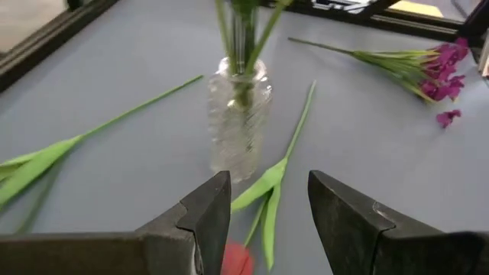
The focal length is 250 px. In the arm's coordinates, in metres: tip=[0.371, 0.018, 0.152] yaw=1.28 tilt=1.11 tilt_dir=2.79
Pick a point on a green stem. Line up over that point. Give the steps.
Green stem: pixel (323, 46)
Going straight down, the gripper lands at: (243, 265)
Offset right in the image ≈ 0.146 m
Offset up in the image ≈ 0.384 m
Image right, in the arm's axes = (cos(yaw), sin(yaw)) = (cos(1.28), sin(1.28)) = (0.287, 0.958)
Image up, in the arm's axes = (-sin(yaw), cos(yaw)) = (-0.958, 0.287)
Move = offset right × image right + offset up × image up = 0.146 × (0.287, 0.958) + 0.384 × (-0.958, 0.287) = (-0.326, 0.250) m
Goal = tip + move = (0.371, 0.018) + (-0.326, 0.250) = (0.045, 0.268) m
Length of the move = √((-0.326)² + 0.250²) = 0.411 m
Lined up before the move (within 0.02 m)? 0.411 ≥ 0.02, so no
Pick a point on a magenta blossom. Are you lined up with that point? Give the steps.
Magenta blossom: pixel (445, 118)
Going straight down, the gripper lands at: (243, 265)
Offset right in the image ≈ 0.292 m
Offset up in the image ≈ 0.205 m
Image right, in the arm's axes = (cos(yaw), sin(yaw)) = (cos(1.28), sin(1.28)) = (0.287, 0.958)
Image up, in the arm's axes = (-sin(yaw), cos(yaw)) = (-0.958, 0.287)
Move = offset right × image right + offset up × image up = 0.292 × (0.287, 0.958) + 0.205 × (-0.958, 0.287) = (-0.113, 0.339) m
Goal = tip + move = (0.371, 0.018) + (-0.113, 0.339) = (0.258, 0.357) m
Length of the move = √((-0.113)² + 0.339²) = 0.357 m
Lined up (within 0.02 m)? 0.357 ≥ 0.02, so no
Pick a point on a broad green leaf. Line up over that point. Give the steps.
Broad green leaf: pixel (29, 171)
Going straight down, the gripper lands at: (243, 265)
Offset right in the image ≈ -0.212 m
Offset up in the image ≈ 0.082 m
Image right, in the arm's axes = (cos(yaw), sin(yaw)) = (cos(1.28), sin(1.28)) = (0.287, 0.958)
Image up, in the arm's axes = (-sin(yaw), cos(yaw)) = (-0.958, 0.287)
Move = offset right × image right + offset up × image up = -0.212 × (0.287, 0.958) + 0.082 × (-0.958, 0.287) = (-0.139, -0.180) m
Goal = tip + move = (0.371, 0.018) + (-0.139, -0.180) = (0.232, -0.162) m
Length of the move = √((-0.139)² + (-0.180)²) = 0.227 m
Lined up before the move (within 0.02 m)? 0.227 ≥ 0.02, so no
